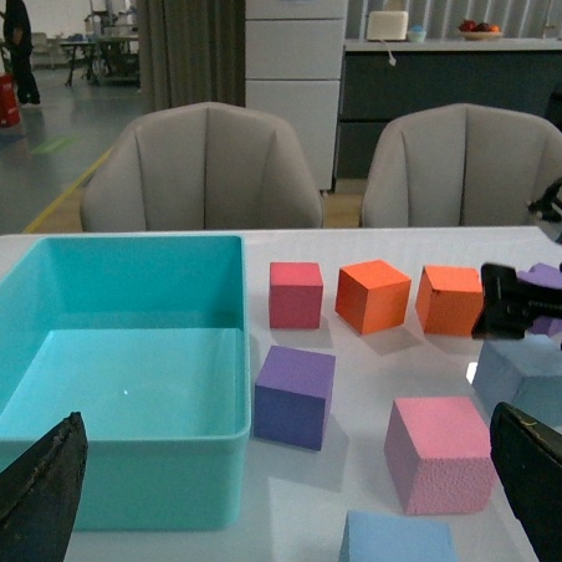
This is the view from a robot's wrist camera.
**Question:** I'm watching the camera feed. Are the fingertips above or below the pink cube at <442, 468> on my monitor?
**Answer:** In the photo, the fingertips are above the pink cube at <442, 468>.

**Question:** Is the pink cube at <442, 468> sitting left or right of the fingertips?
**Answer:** My answer: right.

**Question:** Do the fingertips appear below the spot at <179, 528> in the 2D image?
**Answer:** No.

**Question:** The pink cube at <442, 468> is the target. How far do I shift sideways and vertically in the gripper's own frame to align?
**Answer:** Move 135 mm right and 194 mm down.

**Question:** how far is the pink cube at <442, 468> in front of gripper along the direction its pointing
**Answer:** 156 mm ahead.

